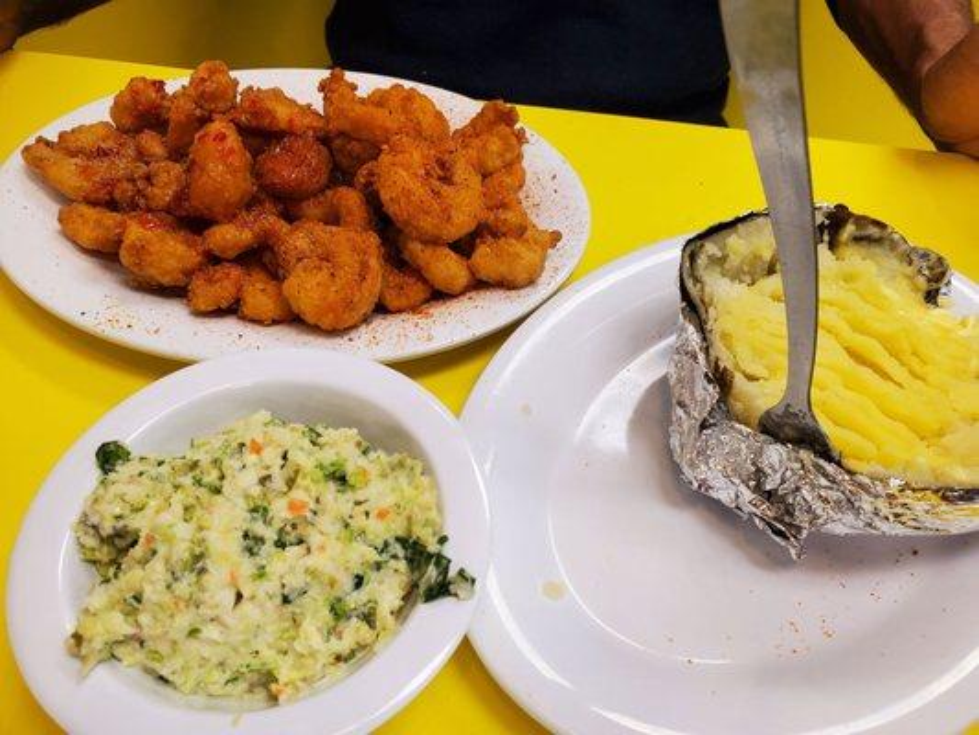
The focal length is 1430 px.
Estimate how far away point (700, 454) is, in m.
0.50
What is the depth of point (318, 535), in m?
0.45
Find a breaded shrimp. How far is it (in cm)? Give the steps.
Position in the image: (379, 113)
Opposite edges: (324, 101), (447, 125)
Size in the image = sqrt((447 - 324)**2 + (125 - 101)**2) = 125 px
Actual size ~ 5.3 cm
Depth = focal length * actual size / size in the image = 1430 * 5.3 / 125 = 60.6 cm
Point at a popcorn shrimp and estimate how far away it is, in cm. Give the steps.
Position in the image: (428, 190)
Opposite edges: (382, 153), (474, 226)
Size in the image = sqrt((474 - 382)**2 + (226 - 153)**2) = 117 px
Actual size ~ 4.8 cm
Depth = focal length * actual size / size in the image = 1430 * 4.8 / 117 = 58.7 cm
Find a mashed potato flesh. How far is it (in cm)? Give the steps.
Position in the image: (858, 357)
Opposite edges: (708, 258), (976, 441)
Size in the image = sqrt((976 - 708)**2 + (441 - 258)**2) = 325 px
Actual size ~ 11.6 cm
Depth = focal length * actual size / size in the image = 1430 * 11.6 / 325 = 51.0 cm
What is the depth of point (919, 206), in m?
0.65
